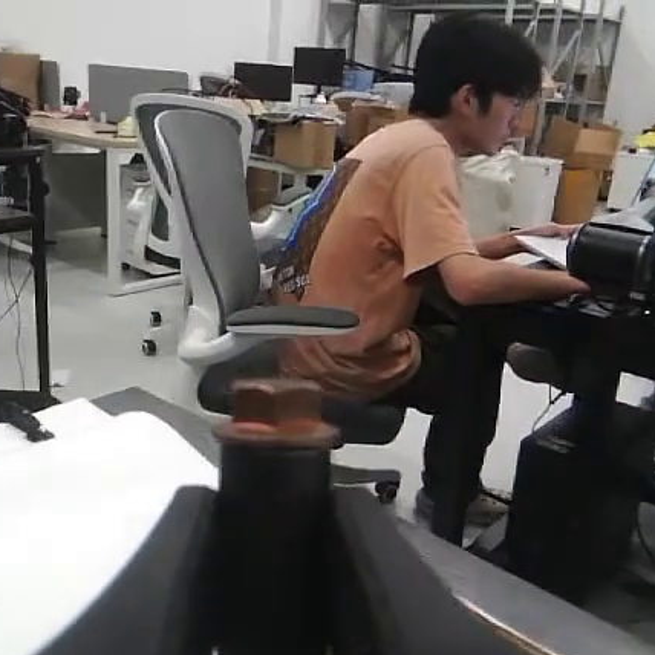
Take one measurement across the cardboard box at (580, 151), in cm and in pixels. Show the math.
Real size ≈ 31.4 cm
Opposite edges: (578, 167), (584, 125)
Size in the image = √((584 − 578)² + (167 − 125)²) = 42 px
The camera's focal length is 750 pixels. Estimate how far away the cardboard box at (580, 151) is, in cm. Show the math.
Distance from the camera = focal length × real size ÷ size in the image = 750 × 31.4 ÷ 42 = 560.7 cm
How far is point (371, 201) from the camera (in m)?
1.435
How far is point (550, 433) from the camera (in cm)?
161.9
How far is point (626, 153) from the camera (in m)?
6.023
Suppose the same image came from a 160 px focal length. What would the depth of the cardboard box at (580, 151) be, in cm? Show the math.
Distance from the camera = focal length × real size ÷ size in the image = 160 × 31.4 ÷ 42 = 119.6 cm
